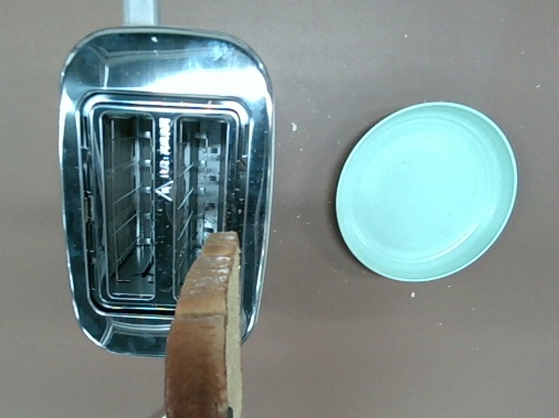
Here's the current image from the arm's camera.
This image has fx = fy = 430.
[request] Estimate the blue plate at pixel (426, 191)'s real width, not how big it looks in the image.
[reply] 0.197 metres
